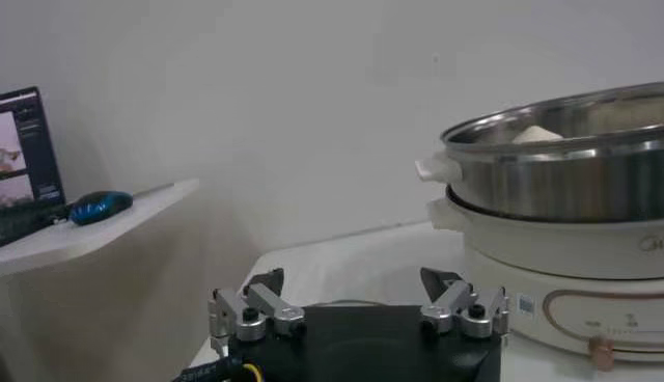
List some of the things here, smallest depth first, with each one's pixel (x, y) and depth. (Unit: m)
- stainless steel steamer pot: [607, 165]; 0.265 m
- white electric cooker: [558, 205]; 0.293 m
- blue computer mouse: [95, 207]; 0.482 m
- laptop: [31, 190]; 0.687 m

